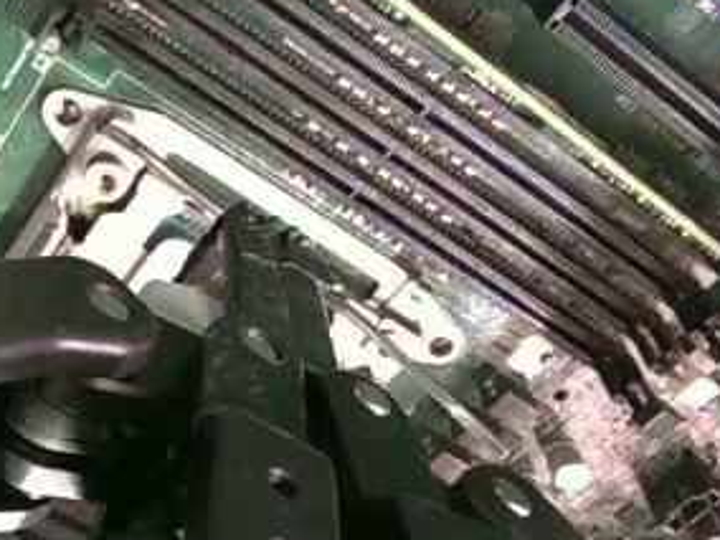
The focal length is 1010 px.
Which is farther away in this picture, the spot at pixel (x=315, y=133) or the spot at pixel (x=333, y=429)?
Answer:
spot at pixel (x=315, y=133)
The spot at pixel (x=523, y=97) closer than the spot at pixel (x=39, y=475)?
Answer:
No.
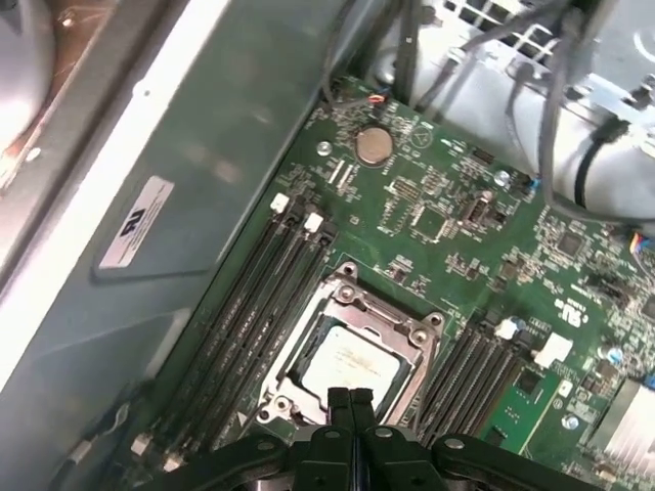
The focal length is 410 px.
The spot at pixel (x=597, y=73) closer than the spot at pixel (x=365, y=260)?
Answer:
Yes.
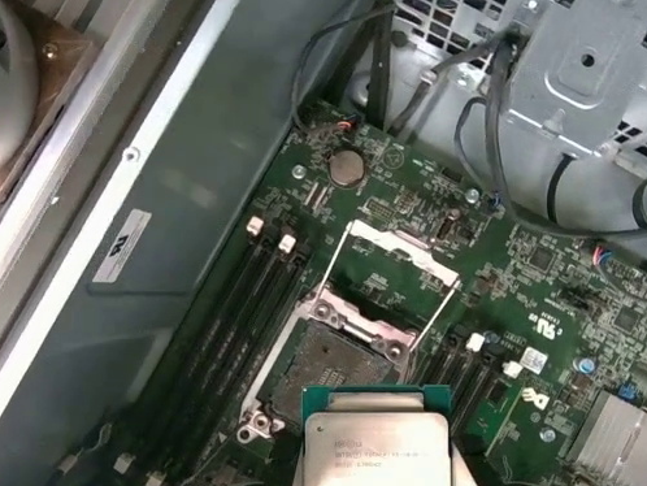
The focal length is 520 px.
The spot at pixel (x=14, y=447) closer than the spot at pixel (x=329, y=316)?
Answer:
Yes.
